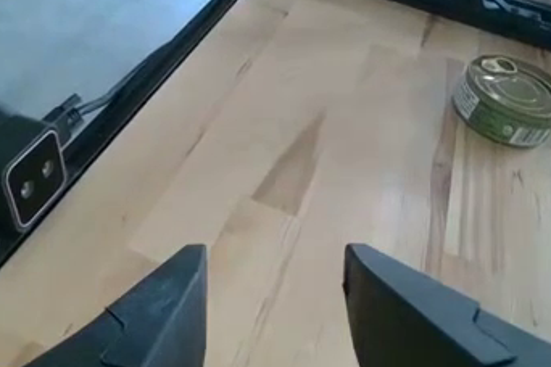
In 3D, how far are the fingertips from the can at <511, 102>? No need to be exact.
14 inches
